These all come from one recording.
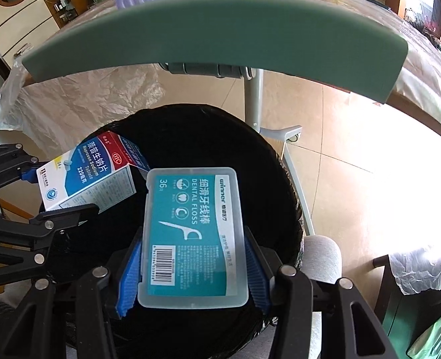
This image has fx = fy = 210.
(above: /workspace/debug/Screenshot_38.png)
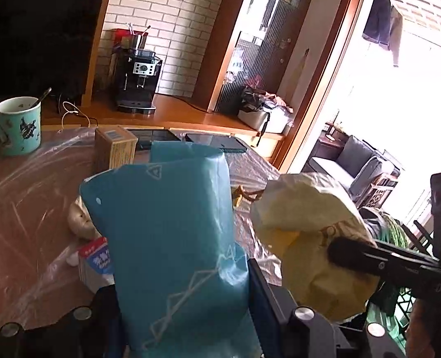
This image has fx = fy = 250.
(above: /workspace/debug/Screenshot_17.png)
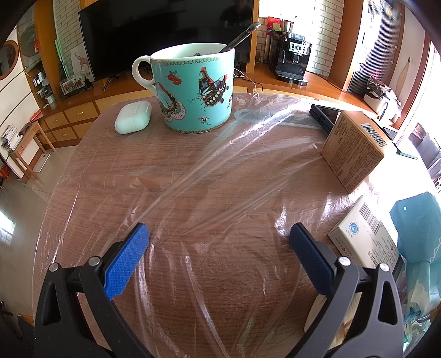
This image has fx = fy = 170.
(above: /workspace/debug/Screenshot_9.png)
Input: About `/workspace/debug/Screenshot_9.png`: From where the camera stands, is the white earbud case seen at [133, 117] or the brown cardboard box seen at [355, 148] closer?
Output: The brown cardboard box.
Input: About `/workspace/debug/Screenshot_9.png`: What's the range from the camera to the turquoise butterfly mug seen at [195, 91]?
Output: 133 mm or so.
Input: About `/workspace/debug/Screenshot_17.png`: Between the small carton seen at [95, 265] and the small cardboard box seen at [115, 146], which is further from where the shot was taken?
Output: The small cardboard box, it's more distant.
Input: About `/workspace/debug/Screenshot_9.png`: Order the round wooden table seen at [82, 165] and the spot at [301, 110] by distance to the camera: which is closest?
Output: The round wooden table seen at [82, 165], by the look of it.
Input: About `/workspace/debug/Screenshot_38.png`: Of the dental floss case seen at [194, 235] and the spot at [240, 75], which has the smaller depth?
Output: the dental floss case seen at [194, 235]
